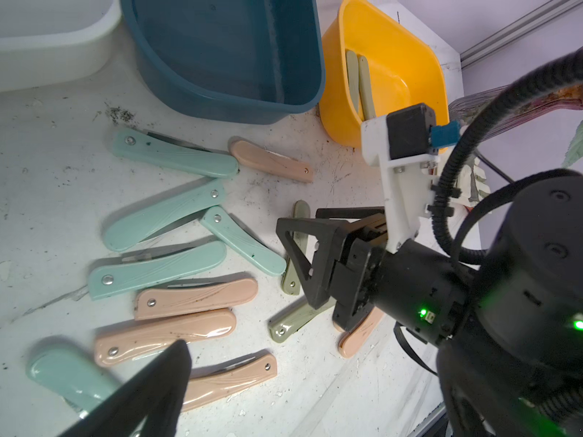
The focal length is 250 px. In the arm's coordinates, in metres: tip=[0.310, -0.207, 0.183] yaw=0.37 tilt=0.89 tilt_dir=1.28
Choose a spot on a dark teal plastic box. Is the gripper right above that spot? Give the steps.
Dark teal plastic box: at (231, 62)
Going straight down, the gripper lands at: (211, 305)
Gap right in the picture ≈ 0.002 m
Gap up in the picture ≈ 0.226 m
Picture right, in the arm's axes = (cos(yaw), sin(yaw)) = (cos(0.37), sin(0.37)) = (0.932, 0.362)
Picture up, in the arm's axes = (-sin(yaw), cos(yaw)) = (-0.362, 0.932)
Move = gap right · picture right + gap up · picture up = 0.002 · (0.932, 0.362) + 0.226 · (-0.362, 0.932) = (-0.080, 0.211) m
Target = tip + move = (0.310, -0.207) + (-0.080, 0.211) = (0.230, 0.004) m
Length of the move = √((-0.080)² + 0.211²) = 0.226 m
Lined up (within 0.02 m)? 0.226 ≥ 0.02, so no
